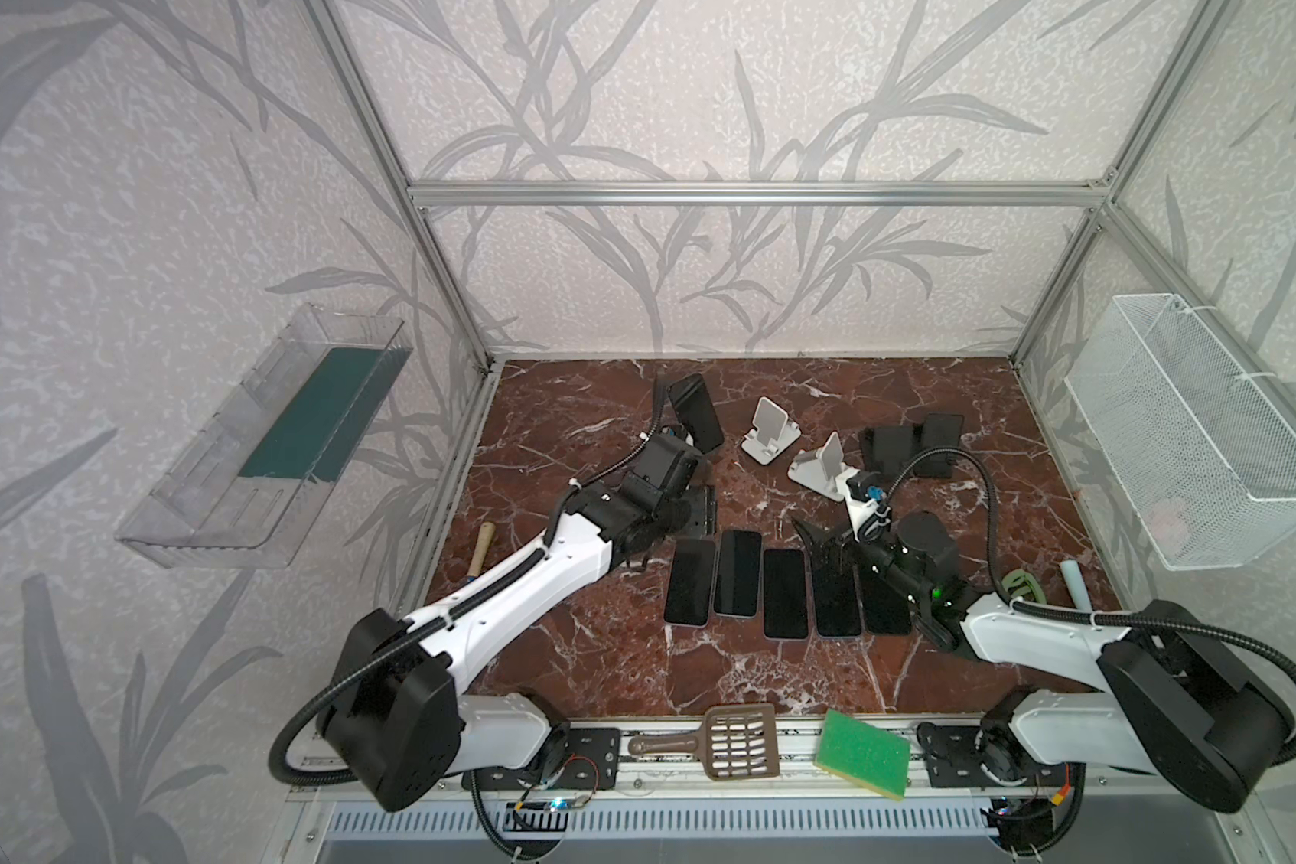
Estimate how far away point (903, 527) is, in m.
0.68
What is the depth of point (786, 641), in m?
0.86
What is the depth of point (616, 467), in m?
0.65
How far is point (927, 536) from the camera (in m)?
0.67
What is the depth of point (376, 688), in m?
0.45
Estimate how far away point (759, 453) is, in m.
1.08
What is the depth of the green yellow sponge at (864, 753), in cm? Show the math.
Endpoints: (818, 738), (910, 768)
True size: about 12.2 cm
Apparent size = sqrt((910 - 818)^2 + (768 - 738)^2) = 97 px
Focal length: about 560 px
Distance from the camera = focal length * true size / apparent size = 560 * 12.2 / 97 = 70.4 cm
